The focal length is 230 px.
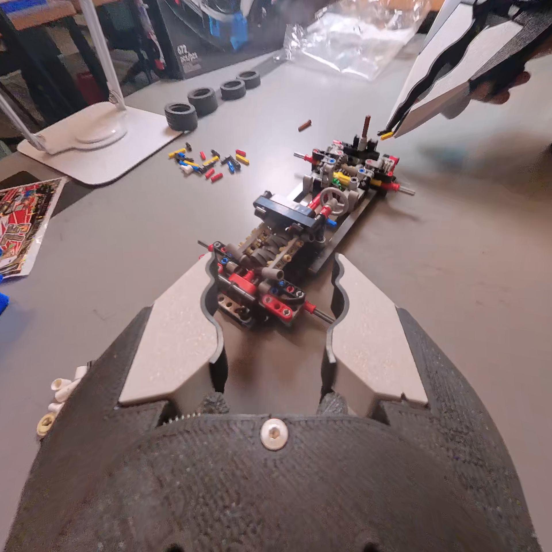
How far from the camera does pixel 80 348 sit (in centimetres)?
17.9

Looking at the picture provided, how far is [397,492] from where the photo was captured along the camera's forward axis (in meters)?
0.042

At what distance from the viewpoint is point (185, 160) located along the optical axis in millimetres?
300

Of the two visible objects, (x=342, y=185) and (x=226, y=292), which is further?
(x=342, y=185)

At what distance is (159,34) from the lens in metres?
0.404

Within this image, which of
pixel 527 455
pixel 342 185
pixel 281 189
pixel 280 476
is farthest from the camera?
pixel 281 189

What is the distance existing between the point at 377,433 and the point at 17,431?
8.96 inches

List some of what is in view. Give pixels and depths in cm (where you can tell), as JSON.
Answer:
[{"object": "long lego car chassis", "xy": [286, 239], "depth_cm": 17.3}, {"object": "upright brown axle", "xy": [366, 125], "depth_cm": 23.8}, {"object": "sticker sheet", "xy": [21, 221], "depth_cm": 26.4}, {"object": "grey steering wheel", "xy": [334, 198]}, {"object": "loose brown axle", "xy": [304, 125], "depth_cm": 32.1}, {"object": "plastic bag", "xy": [352, 41], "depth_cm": 42.7}]

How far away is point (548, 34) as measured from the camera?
17.4cm

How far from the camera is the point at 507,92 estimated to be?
23.1 cm

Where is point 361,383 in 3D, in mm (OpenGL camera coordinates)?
(24, -30, -64)

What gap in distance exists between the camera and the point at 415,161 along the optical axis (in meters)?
0.268

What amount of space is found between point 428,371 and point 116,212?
31.1cm

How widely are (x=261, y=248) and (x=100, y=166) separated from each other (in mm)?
284

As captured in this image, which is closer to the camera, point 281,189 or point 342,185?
point 342,185

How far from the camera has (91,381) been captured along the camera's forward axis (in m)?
0.064

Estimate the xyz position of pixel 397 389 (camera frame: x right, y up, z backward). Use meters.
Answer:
(0.033, -0.031, -0.063)

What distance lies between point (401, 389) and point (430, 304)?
14.2 cm
